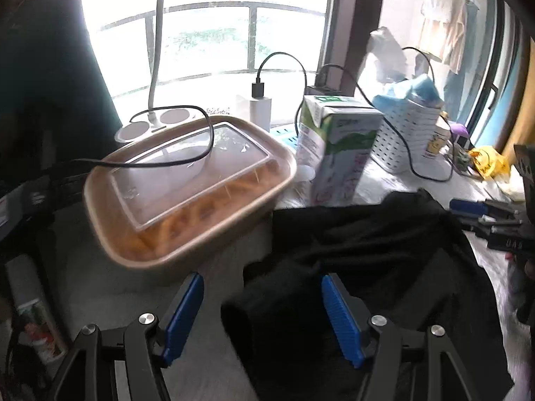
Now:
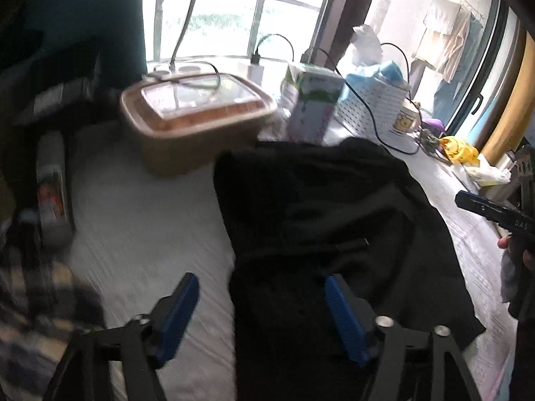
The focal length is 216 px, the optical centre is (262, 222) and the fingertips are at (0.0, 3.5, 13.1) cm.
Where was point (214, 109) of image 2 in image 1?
[209, 196]
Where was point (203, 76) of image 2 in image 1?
[192, 131]
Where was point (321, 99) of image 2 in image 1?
[354, 145]
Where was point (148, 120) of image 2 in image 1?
[122, 233]
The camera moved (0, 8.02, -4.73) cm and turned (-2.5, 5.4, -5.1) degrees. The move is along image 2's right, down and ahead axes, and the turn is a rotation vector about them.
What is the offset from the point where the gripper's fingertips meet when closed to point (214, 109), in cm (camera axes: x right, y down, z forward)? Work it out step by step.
Same point in image 1: (209, 196)
Lens distortion: too large to triangulate
Depth ≈ 18.2 cm
Right of the camera ≈ -4.6 cm
Down from the camera ≈ -10.8 cm
Offset = (right, down, depth) - fingertips = (-4.6, -10.8, 18.2) - (0.0, 3.5, 13.1) = (-4.6, -14.3, 5.1) cm
If I closed now, would that point be between the fingertips? no
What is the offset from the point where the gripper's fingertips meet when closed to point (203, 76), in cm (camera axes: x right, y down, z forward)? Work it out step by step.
Same point in image 1: (192, 131)
Lens distortion: too large to triangulate
Depth ≈ 20.9 cm
Right of the camera ≈ -7.1 cm
Down from the camera ≈ -17.5 cm
Offset = (right, down, depth) - fingertips = (-7.1, -17.5, 20.9) - (0.0, 3.5, 13.1) = (-7.1, -21.0, 7.8) cm
If I closed now, would that point be between the fingertips? no
